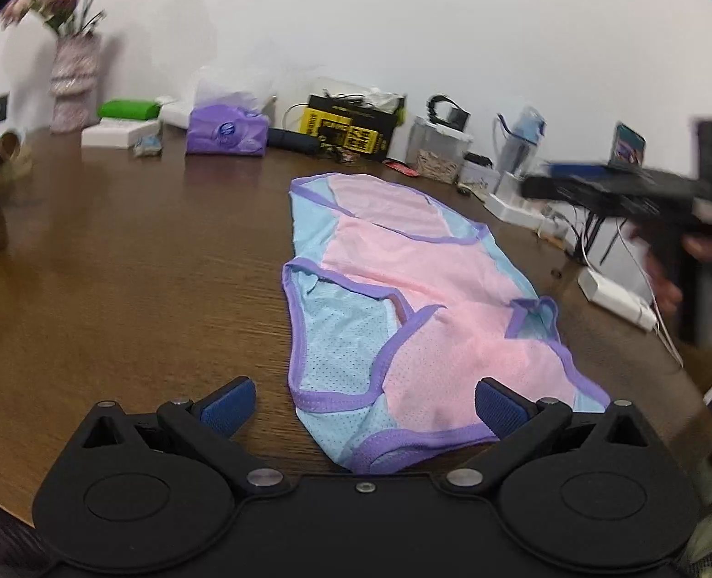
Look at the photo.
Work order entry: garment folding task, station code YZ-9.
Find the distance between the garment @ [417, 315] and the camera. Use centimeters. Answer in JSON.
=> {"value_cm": 22.4}
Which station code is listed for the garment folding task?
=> YZ-9
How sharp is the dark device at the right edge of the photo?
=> Blurry and out of focus
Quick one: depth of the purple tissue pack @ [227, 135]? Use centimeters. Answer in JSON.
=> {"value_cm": 49.1}
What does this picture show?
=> A gripper faces a pink and light blue garment with purple trim spread on a wooden table, with assorted items along the wall behind it.
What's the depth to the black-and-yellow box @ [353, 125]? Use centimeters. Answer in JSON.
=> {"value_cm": 66.4}
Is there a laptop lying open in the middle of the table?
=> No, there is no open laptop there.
